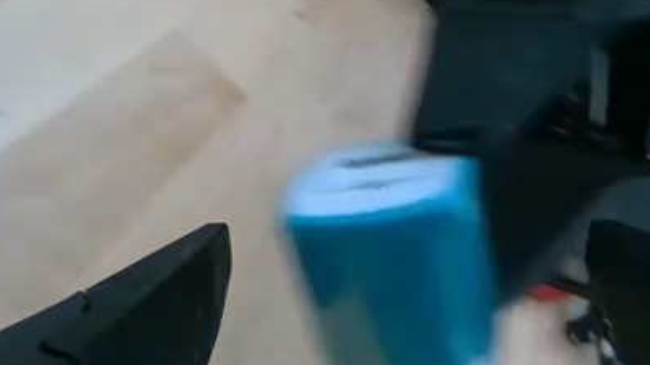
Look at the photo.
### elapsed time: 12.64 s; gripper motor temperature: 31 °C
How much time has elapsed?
The elapsed time is 12.64 s.

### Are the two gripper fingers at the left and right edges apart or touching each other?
They are apart, with a wide gap between them.

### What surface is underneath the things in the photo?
A pale wooden surface

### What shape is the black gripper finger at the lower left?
It is a long, angular wedge with a blunt end.

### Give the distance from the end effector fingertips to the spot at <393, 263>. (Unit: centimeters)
3.4 cm

